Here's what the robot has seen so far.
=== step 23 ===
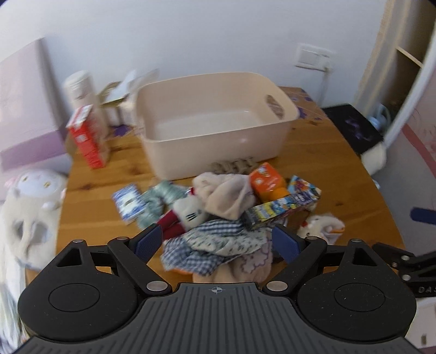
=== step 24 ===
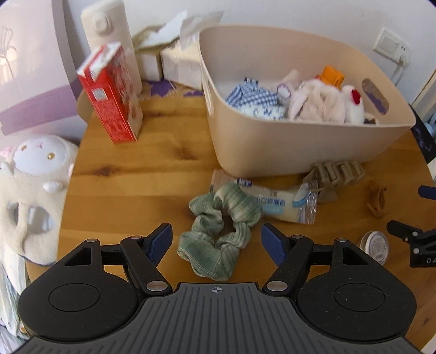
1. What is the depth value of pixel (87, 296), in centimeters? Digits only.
4.6
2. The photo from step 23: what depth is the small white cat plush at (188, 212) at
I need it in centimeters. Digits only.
31.0
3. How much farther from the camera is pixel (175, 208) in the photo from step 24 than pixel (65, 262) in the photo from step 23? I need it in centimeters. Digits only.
16.7
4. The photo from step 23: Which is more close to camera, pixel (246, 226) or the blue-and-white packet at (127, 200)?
pixel (246, 226)
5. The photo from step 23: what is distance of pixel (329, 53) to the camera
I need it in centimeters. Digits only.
52.5
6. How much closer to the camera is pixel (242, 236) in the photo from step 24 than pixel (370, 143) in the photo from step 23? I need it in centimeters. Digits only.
45.9
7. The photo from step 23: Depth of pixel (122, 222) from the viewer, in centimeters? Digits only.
36.8
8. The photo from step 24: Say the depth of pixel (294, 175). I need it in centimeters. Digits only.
25.2
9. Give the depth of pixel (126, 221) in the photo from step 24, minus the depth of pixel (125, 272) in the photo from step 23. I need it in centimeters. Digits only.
15.7
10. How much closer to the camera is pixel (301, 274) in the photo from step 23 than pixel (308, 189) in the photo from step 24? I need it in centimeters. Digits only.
16.1
